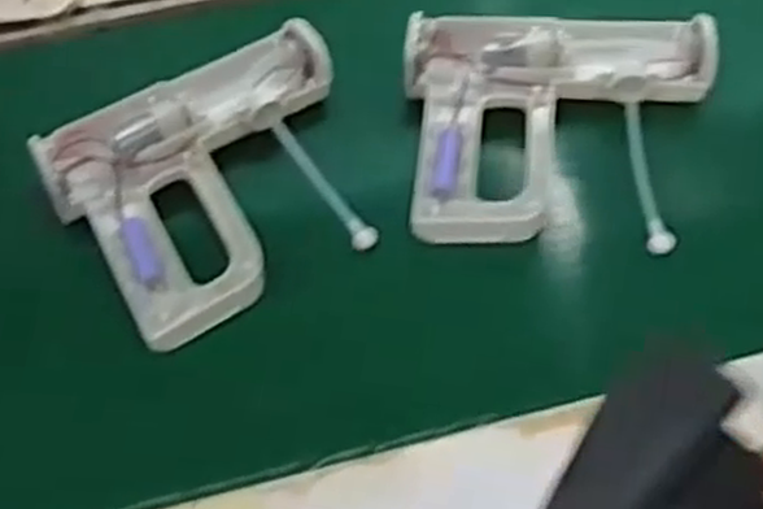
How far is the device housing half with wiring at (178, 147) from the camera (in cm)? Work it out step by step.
Edges: (46, 194), (332, 62)
Physical size ≈ 21.3 cm
Size in the image = √((332 - 46)² + (194 - 62)²) = 315 px
Focal length ≈ 1010 px
Depth = focal length × physical size / size in the image = 1010 × 21.3 / 315 = 68.3 cm
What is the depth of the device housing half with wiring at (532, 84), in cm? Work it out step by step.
Edges: (404, 82), (715, 82)
Physical size ≈ 21.5 cm
Size in the image = 715 - 404 = 311 px
Depth = focal length × physical size / size in the image = 1010 × 21.5 / 311 = 69.8 cm
